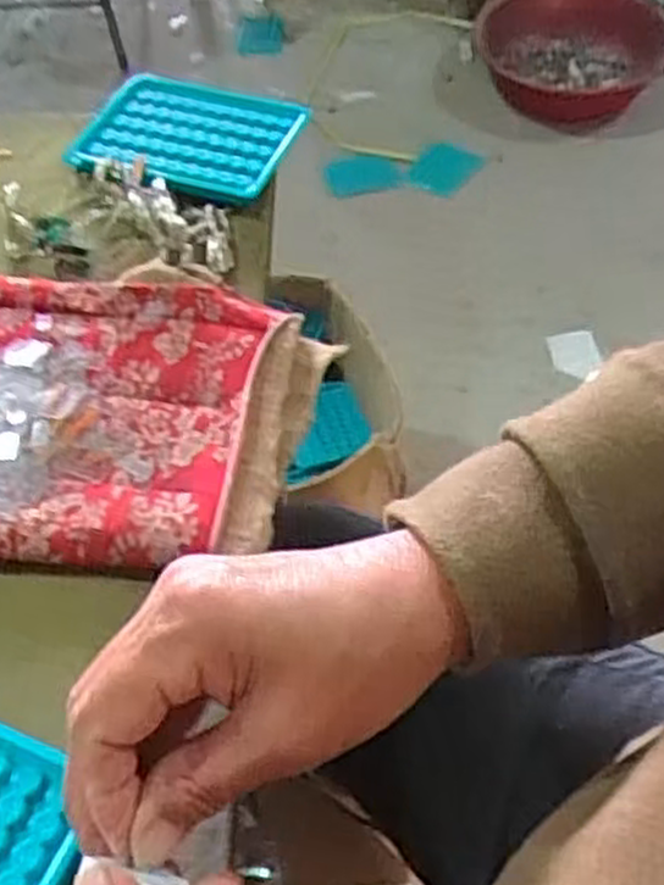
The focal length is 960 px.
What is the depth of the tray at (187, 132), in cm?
60.5
